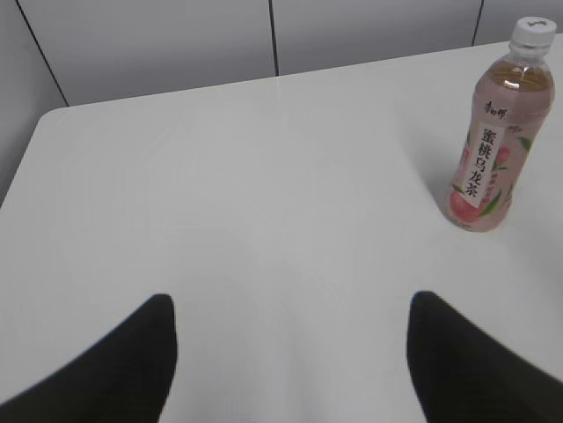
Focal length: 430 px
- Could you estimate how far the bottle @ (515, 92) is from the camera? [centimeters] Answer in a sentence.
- The bottle @ (515, 92) sits 35.9 centimeters from the camera.
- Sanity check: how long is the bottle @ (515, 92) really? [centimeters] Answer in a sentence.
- The actual length of the bottle @ (515, 92) is close to 21.0 centimeters.
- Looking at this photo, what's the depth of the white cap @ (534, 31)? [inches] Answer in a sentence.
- The white cap @ (534, 31) appears at a camera distance of 13.3 inches.
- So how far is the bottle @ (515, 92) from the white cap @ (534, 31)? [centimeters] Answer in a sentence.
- The Euclidean distance from the bottle @ (515, 92) to the white cap @ (534, 31) measures 4.7 centimeters.
